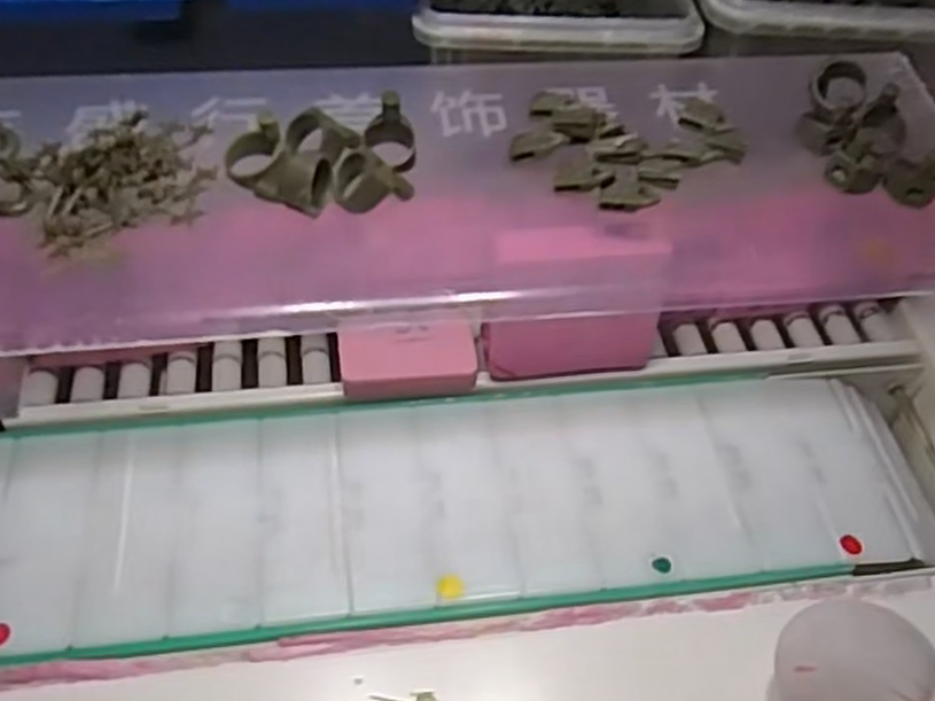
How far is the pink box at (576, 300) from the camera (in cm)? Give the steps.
Opposite edges: (489, 308), (662, 307)
True size ≈ 8.7 cm
Apparent size = √((662 - 489)² + (308 - 307)²) = 173 px
Focal length ≈ 900 px
Distance = focal length · true size / apparent size = 900 · 8.7 / 173 = 45.3 cm
